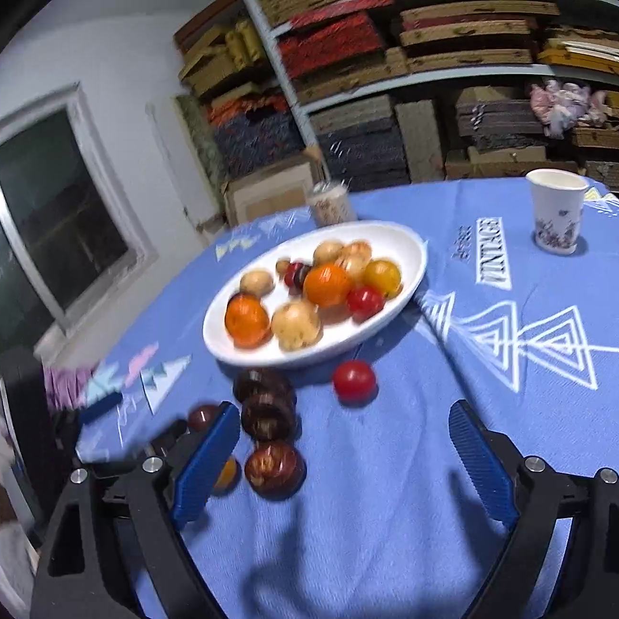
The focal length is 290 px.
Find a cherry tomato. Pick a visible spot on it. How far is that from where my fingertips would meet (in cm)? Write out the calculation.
Where the fingertips would meet: pixel (348, 405), depth ≈ 12.9 cm
Cherry tomato: pixel (366, 302), depth ≈ 24.8 cm
Ahead = object depth - fingertip depth = 24.8 - 12.9 = 11.9 cm
Right of the fingertips ≈ 1.6 cm
Down from the fingertips ≈ -5.6 cm
Straight-line distance = √(ahead² + right² + down²) = √(11.9² + 1.6² + (-5.6)²) = 13.2 cm
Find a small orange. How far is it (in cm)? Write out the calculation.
Pixel: (326, 284)
Edges: (306, 275), (347, 294)
Apparent size = √((347 - 306)² + (294 - 275)²) = 45 px
Physical size ≈ 4.1 cm
Distance from the camera = focal length · physical size / apparent size = 290 · 4.1 / 45 = 26.4 cm
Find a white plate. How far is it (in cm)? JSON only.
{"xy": [392, 241], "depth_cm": 33.7}
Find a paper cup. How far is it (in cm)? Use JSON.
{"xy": [556, 190], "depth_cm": 20.9}
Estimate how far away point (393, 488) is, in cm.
15.4
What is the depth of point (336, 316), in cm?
28.5
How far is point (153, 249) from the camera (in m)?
1.216
